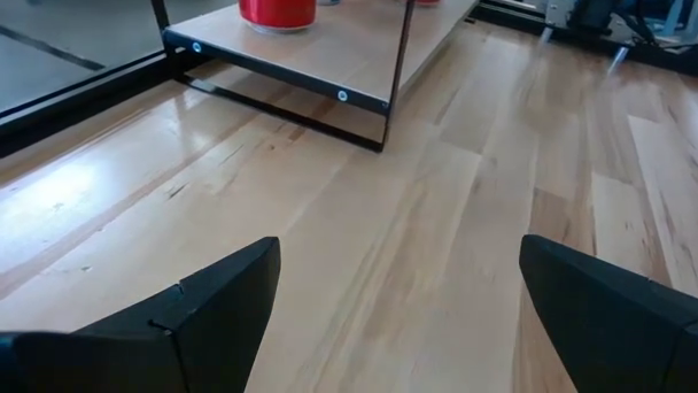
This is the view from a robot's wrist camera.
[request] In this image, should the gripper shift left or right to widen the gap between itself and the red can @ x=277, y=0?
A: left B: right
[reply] B
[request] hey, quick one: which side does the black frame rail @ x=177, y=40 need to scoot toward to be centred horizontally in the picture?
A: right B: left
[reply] A
